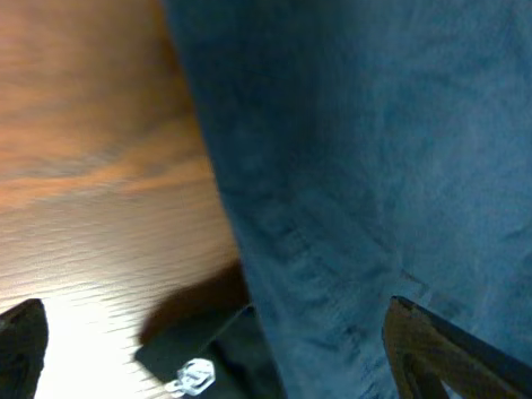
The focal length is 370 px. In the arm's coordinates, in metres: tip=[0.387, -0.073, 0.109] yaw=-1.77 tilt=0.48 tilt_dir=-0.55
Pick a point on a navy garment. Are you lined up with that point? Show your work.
Navy garment: pixel (397, 162)
Going straight down, the gripper lands at: (177, 259)
Offset right in the image ≈ 0.113 m
Offset up in the image ≈ 0.055 m
Image right, in the arm's axes = (cos(yaw), sin(yaw)) = (cos(-1.77), sin(-1.77)) = (-0.198, -0.980)
Image up, in the arm's axes = (-sin(yaw), cos(yaw)) = (0.980, -0.198)
Move = offset right × image right + offset up × image up = 0.113 × (-0.198, -0.980) + 0.055 × (0.980, -0.198) = (0.032, -0.122) m
Target = tip + move = (0.387, -0.073) + (0.032, -0.122) = (0.419, -0.195) m
Distance to move = √(0.032² + (-0.122)²) = 0.126 m
Lined up (within 0.02 m)? 0.126 ≥ 0.02, so no
